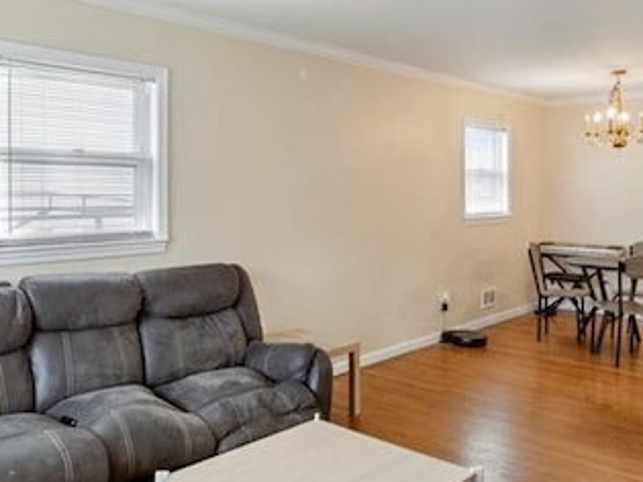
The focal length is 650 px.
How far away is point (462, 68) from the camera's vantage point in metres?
5.59

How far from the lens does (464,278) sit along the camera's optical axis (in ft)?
21.0

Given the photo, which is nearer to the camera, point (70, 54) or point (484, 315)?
point (70, 54)

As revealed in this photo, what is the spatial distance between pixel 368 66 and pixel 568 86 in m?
2.57

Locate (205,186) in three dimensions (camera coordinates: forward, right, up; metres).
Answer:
(4.06, -0.72, 0.34)

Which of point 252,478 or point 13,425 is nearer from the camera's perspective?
point 252,478

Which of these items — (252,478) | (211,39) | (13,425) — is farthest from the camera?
(211,39)

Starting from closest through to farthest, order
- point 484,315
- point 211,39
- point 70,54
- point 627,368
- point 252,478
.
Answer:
point 252,478 → point 70,54 → point 211,39 → point 627,368 → point 484,315

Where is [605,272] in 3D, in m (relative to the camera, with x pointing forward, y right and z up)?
(7.07, 3.10, -0.33)

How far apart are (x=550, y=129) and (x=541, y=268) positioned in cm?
202

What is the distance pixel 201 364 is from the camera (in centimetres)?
353

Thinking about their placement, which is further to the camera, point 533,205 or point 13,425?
point 533,205

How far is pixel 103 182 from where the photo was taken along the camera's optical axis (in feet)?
12.0

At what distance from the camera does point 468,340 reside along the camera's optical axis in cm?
584

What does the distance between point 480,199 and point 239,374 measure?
400cm

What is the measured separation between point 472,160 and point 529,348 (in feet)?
6.39

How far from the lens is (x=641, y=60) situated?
5.22 m

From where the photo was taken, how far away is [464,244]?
6.37 m

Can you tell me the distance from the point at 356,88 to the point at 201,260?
6.44 ft

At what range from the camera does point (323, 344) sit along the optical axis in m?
4.92

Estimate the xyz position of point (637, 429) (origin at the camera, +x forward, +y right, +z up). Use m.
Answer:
(3.87, 1.87, -1.10)

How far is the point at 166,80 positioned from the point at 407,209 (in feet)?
8.42

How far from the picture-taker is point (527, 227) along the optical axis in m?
7.39
